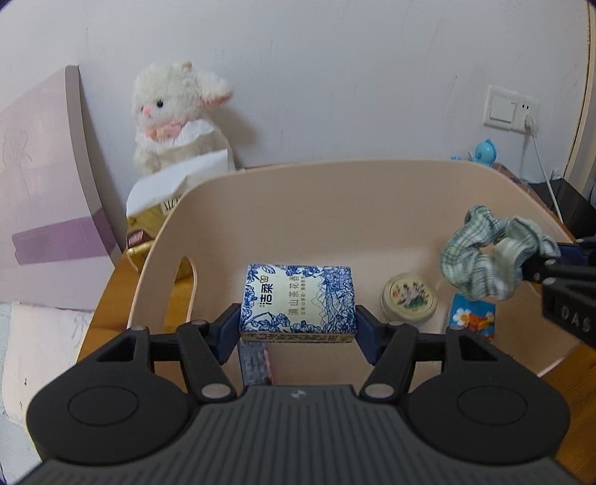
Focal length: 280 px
Estimate depth: the beige plastic bin @ column 335, row 186. In cm, please. A rough figure will do. Digits only.
Answer: 24
I'm checking: the white plush lamb @ column 174, row 111 further than 60 cm from the camera? (Y/N)
Answer: N
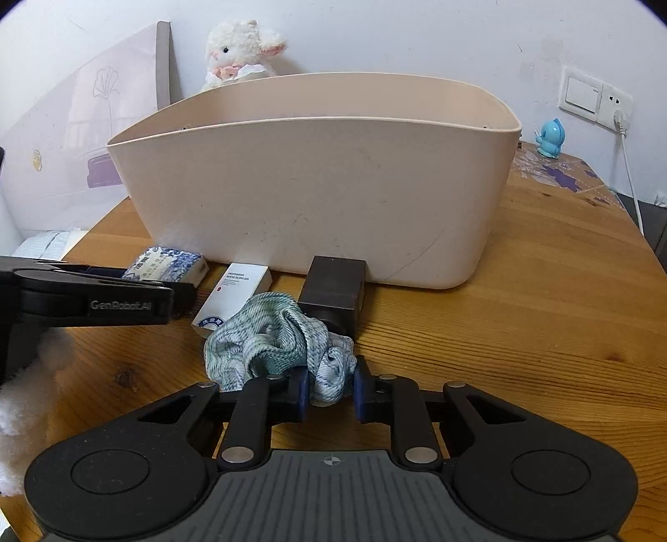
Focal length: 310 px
Estimate depth: the plush lamb @ column 242, row 54. In cm, please. A rough figure will do. Digits only.
Answer: 39
I'm checking: pixel column 572, row 321 further than 30 cm from the camera? (Y/N)
Answer: N
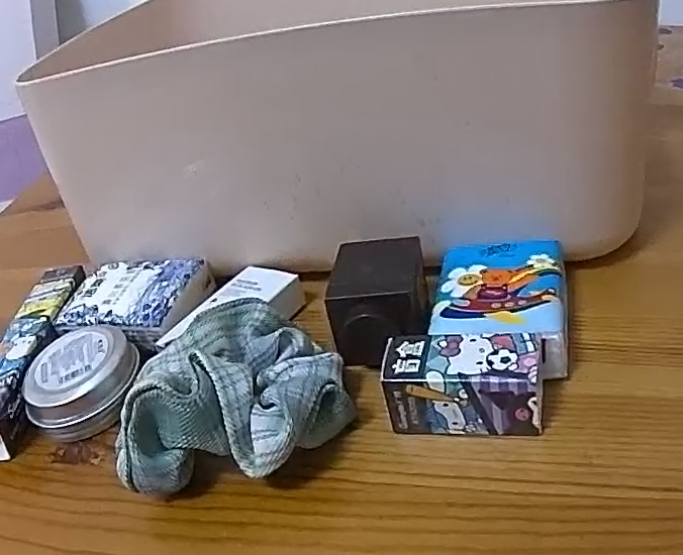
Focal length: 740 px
Estimate depth: the dark cube @ column 376, row 299. In cm, please. A rough figure will do. Digits only.
Answer: 27
I'm checking: the cartoon box @ column 467, row 395 further than 50 cm from the camera? (Y/N)
Answer: N
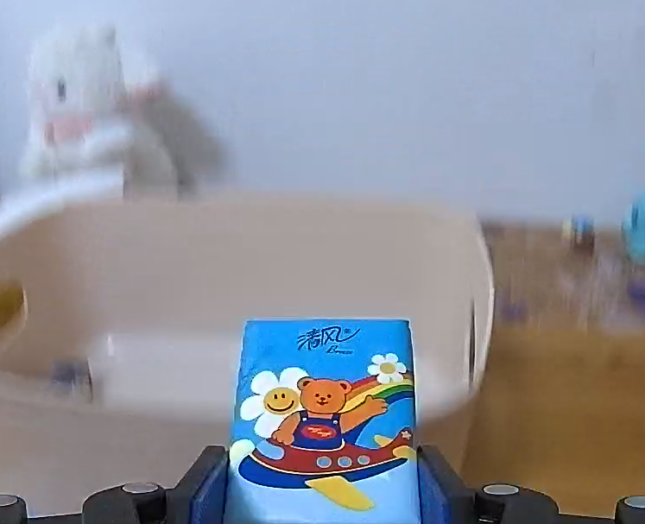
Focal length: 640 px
Estimate depth: the blue tissue pack @ column 325, row 426. In cm, please. A rough figure will do. Digits only.
Answer: 13
I'm checking: pixel column 561, row 350 further than 23 cm from the camera? (Y/N)
Answer: Y
